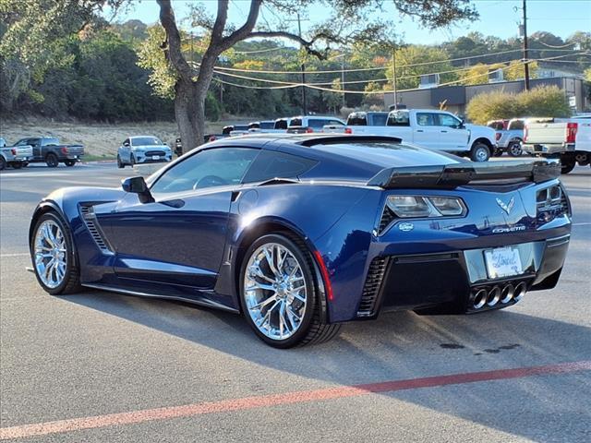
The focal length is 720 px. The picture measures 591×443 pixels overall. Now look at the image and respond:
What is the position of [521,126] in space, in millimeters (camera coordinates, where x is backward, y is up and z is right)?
(-35250, 4650, 11091)

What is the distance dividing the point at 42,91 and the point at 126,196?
66054mm

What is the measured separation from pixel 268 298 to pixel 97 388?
49.5 inches

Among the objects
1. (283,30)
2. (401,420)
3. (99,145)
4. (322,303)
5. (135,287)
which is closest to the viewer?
(401,420)

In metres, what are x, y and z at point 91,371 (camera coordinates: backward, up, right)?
(-4.43, -0.93, -1.26)

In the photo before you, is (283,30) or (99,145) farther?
(99,145)

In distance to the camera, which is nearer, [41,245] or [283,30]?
[41,245]

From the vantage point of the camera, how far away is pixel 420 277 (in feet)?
14.0

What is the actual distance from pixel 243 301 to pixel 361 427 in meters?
1.67

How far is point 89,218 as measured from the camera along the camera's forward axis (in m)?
6.20

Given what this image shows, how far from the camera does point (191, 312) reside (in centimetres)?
579

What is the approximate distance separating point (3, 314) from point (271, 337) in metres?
2.51

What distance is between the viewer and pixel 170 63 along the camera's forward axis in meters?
24.3

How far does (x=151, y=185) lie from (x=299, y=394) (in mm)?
2670

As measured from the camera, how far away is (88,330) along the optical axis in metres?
5.34

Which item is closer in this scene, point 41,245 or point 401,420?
point 401,420

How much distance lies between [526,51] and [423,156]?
45320 mm

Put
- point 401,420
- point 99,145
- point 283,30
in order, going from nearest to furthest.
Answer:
1. point 401,420
2. point 283,30
3. point 99,145

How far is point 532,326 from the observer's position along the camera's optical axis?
204 inches

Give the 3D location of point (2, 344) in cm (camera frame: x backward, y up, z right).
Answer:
(-506, -87, -207)

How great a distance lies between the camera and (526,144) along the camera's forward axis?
66.9 ft

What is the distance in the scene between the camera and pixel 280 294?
471 centimetres

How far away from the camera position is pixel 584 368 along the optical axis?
4.21 m
